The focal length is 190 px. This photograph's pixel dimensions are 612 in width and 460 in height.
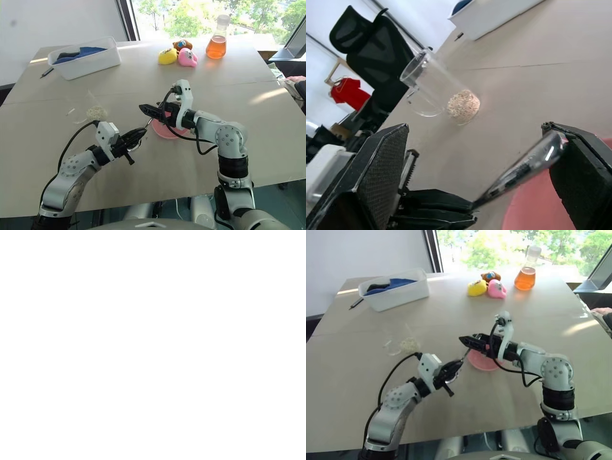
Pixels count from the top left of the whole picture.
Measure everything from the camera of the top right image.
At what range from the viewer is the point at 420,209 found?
0.141 meters

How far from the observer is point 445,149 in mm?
313

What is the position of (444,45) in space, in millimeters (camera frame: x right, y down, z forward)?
(-45, -249, 681)

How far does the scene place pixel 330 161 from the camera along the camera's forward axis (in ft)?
0.429

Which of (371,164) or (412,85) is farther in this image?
(412,85)

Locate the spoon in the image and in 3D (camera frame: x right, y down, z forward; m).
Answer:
(526,162), at (0.029, 0.020, 0.078)

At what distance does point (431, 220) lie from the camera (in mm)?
131

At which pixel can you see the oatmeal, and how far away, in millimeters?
[463,104], 298 millimeters

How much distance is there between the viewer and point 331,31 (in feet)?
3.142

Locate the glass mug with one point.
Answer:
[425, 81]

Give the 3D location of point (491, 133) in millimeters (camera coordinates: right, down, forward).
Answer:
(48, 26, 257)

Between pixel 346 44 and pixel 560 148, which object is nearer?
pixel 560 148

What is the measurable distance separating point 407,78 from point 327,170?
0.165 m

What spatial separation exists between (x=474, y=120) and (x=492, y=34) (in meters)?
0.247

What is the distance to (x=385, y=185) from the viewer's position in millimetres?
69

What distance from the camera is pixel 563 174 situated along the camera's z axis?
7.5cm

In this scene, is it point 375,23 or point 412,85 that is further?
point 375,23

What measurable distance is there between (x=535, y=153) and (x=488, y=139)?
18.1 centimetres

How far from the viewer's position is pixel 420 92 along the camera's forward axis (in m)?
0.292

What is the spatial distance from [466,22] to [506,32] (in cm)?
10.9
